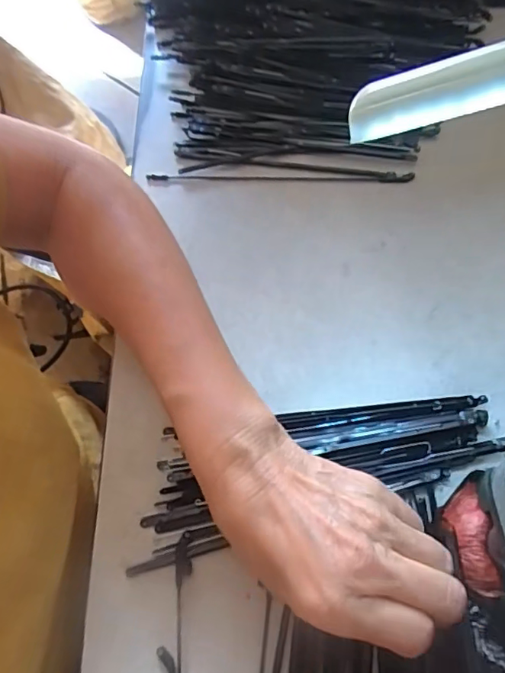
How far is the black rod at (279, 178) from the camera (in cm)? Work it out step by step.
Endpoints: (146, 178), (413, 178)
Physical size ~ 21.1 cm
Size in the image = 413 - 146 = 267 px
Focal length ~ 520 px
Depth = focal length * physical size / size in the image = 520 * 21.1 / 267 = 41.1 cm
